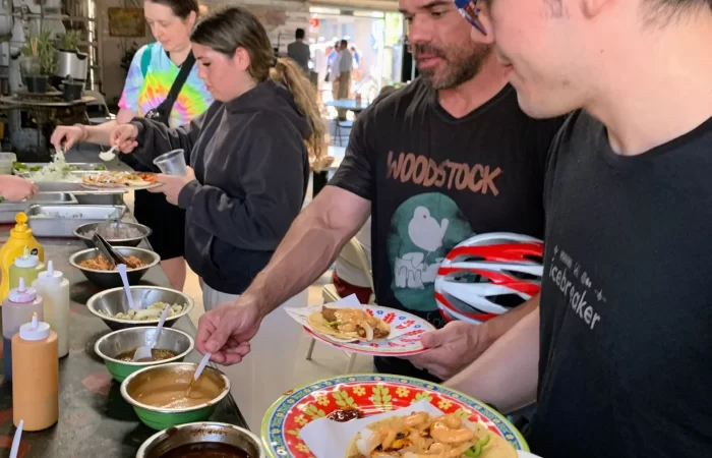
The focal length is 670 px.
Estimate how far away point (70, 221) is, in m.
2.65
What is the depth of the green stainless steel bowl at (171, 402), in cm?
131.5
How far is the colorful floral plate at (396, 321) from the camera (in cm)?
156.2
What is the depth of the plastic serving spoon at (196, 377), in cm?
134.2
